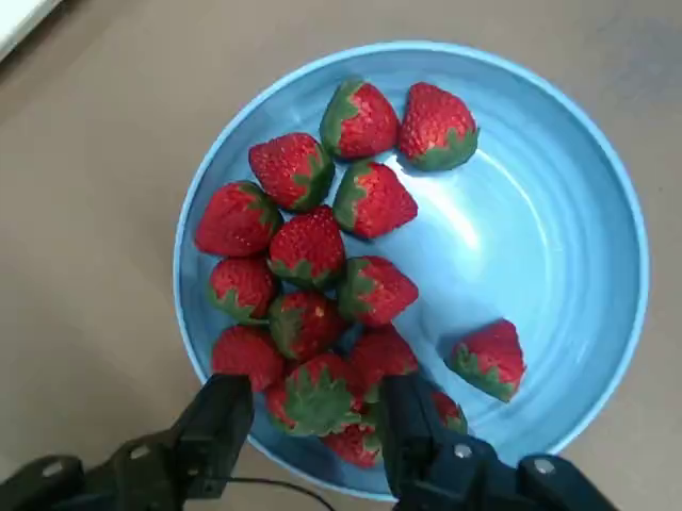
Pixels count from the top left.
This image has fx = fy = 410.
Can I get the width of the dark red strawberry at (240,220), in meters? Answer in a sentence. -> The true width of the dark red strawberry at (240,220) is 0.030 meters.
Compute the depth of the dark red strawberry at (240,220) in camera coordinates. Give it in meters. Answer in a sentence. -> Looking through the camera, the dark red strawberry at (240,220) is about 0.169 meters away.
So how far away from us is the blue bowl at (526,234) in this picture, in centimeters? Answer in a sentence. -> In camera coordinates, the blue bowl at (526,234) has a depth of 18.6 centimeters.
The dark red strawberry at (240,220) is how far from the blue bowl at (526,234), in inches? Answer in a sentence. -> The real-world distance between the blue bowl at (526,234) and the dark red strawberry at (240,220) is approximately 5.0 inches.
